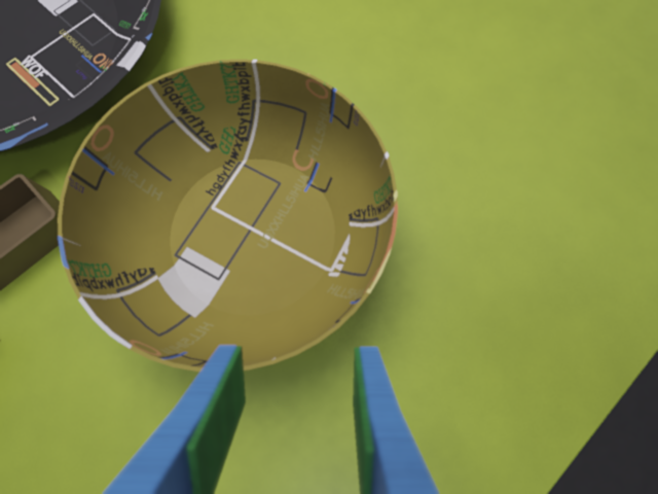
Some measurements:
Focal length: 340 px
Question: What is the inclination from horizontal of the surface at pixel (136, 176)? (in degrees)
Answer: 61

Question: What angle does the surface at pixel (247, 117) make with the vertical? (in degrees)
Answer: 30

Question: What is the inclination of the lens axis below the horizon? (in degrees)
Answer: 74

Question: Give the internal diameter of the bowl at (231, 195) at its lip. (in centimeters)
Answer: 16.8

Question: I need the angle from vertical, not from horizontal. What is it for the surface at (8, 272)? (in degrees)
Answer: 0

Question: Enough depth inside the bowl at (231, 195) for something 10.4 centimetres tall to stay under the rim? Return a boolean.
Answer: false

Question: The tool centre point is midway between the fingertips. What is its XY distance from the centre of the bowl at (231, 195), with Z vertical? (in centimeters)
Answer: 9.2

